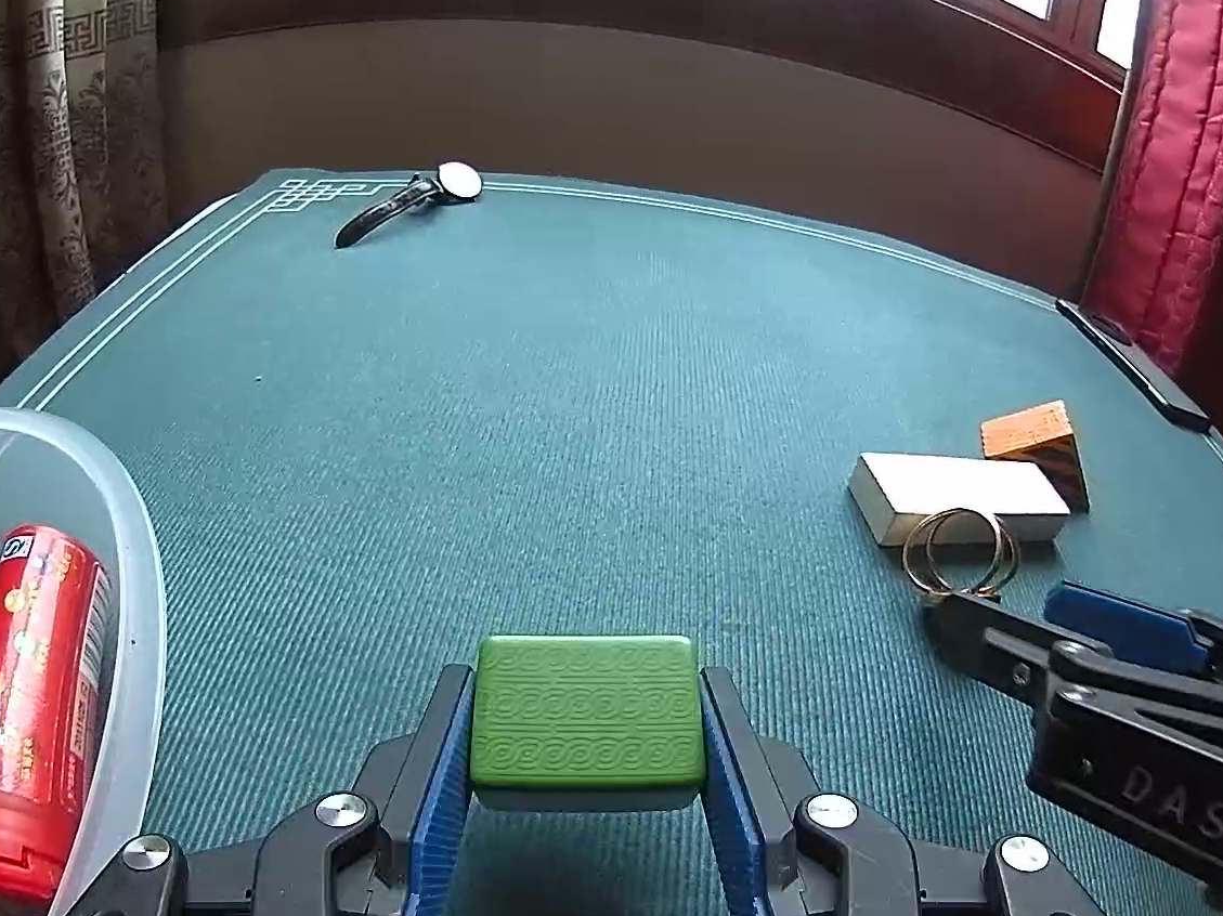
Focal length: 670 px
Q1. How long is the green block at pixel x=564, y=710 please?
A1. Around 0.038 m.

Q2. how far away is the red can at pixel x=40, y=568 from the green block at pixel x=564, y=710
A2. Around 0.124 m.

